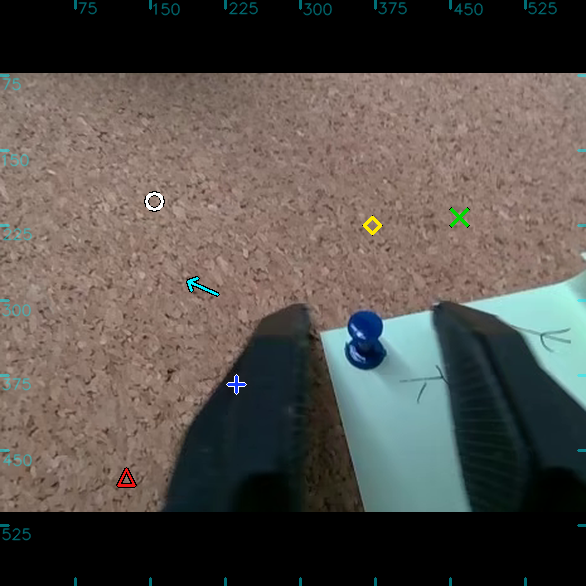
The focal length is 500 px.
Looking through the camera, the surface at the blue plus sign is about seven centimetres away.
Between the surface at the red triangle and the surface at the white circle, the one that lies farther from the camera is the surface at the white circle.
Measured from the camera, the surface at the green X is twelve centimetres away.
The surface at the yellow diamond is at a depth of twelve centimetres.
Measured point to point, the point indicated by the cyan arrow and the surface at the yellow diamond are five centimetres apart.
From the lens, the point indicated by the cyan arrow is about eleven centimetres away.
